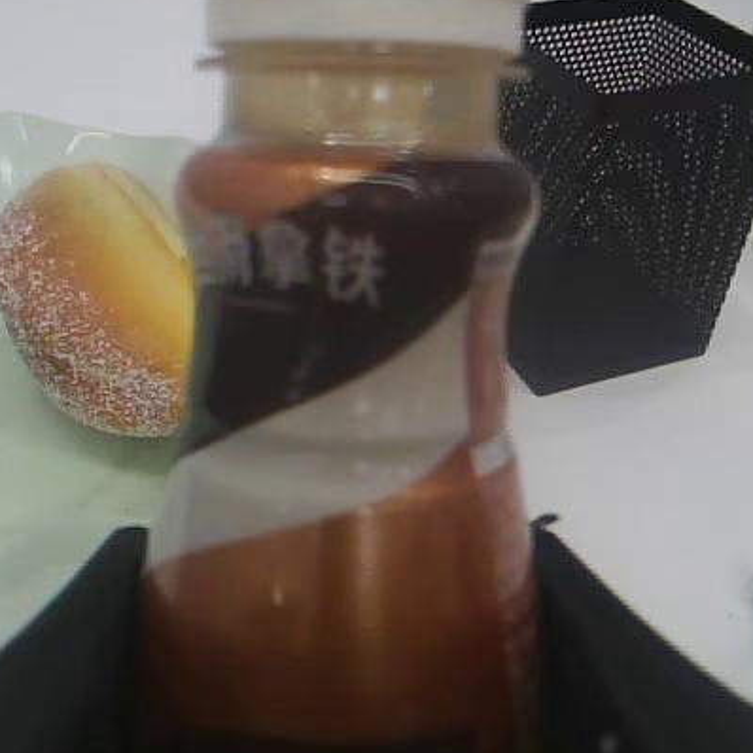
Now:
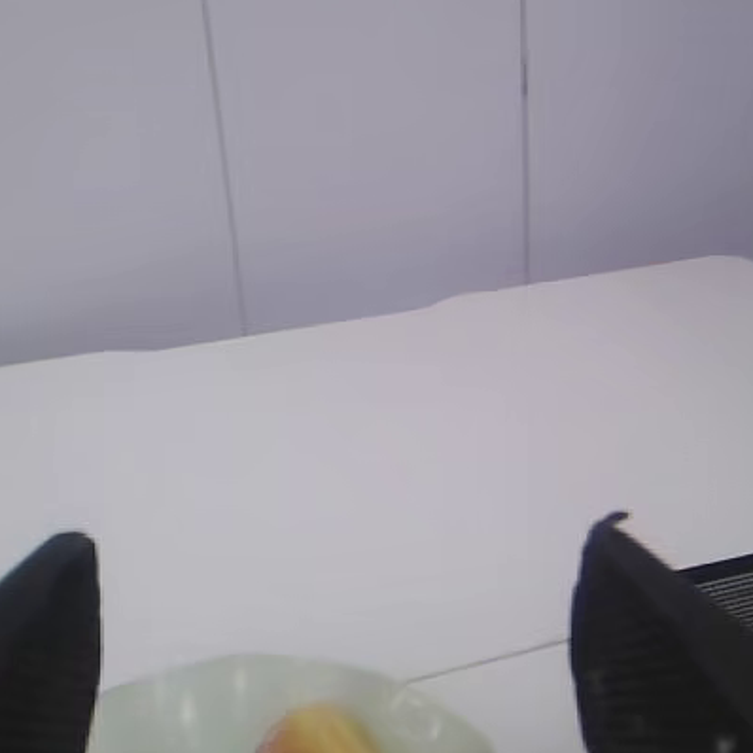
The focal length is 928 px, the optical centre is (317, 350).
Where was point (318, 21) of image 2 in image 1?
out of view
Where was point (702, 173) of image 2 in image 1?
out of view
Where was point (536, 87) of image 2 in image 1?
out of view
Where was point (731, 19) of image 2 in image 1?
out of view
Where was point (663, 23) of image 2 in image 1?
out of view
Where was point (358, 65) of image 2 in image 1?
out of view
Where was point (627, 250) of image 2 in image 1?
out of view
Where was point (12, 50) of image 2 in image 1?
out of view
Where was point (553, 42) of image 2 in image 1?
out of view
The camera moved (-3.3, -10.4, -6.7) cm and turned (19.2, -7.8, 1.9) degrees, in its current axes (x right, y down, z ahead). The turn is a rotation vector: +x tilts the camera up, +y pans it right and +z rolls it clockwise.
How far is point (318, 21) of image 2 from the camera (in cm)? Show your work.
In image 1: out of view, so can't triangulate
Estimated depth ~ 96.0 cm
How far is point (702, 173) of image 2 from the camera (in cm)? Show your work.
In image 1: out of view, so can't triangulate
Estimated depth ~ 114.6 cm
